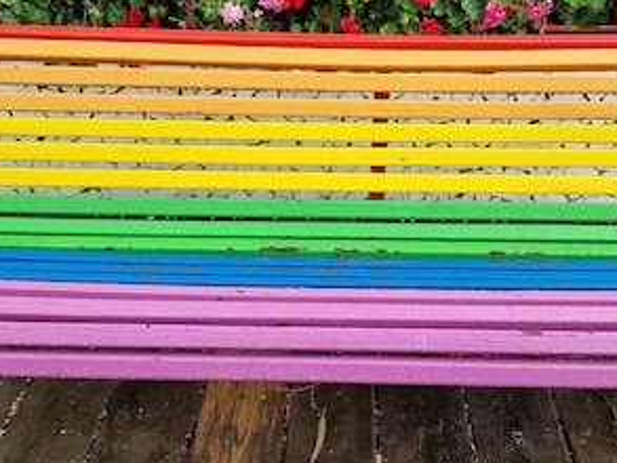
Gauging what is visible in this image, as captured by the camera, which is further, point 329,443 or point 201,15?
point 201,15

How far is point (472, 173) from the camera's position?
2.61m

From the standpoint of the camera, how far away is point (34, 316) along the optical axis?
206 cm

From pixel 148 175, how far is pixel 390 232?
59 cm

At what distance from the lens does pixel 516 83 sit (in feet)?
8.11

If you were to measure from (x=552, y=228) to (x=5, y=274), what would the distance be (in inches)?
47.8

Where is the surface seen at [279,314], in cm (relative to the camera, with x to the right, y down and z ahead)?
(-6, 16, 205)

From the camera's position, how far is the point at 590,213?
8.03 ft

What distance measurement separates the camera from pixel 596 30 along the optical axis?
337 cm

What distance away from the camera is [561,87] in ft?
8.08

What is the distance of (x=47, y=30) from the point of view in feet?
8.39

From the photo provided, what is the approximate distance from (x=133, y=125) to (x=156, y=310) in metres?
0.61

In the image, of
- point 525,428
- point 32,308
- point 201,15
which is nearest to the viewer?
point 32,308

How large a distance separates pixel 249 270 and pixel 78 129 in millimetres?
576

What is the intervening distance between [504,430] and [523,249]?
0.43m

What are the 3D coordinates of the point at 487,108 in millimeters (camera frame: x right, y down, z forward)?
(440, -303, 2566)

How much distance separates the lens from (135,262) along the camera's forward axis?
2.30m

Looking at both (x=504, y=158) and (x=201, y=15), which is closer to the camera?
(x=504, y=158)

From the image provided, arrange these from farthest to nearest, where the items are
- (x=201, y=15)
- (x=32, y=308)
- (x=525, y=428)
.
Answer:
(x=201, y=15) > (x=525, y=428) > (x=32, y=308)

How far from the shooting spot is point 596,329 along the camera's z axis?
2017 mm

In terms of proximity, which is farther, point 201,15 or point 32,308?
point 201,15

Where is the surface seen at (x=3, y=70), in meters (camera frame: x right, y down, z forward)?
(-0.72, -0.38, 2.51)

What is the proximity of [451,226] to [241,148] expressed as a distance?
0.55 meters
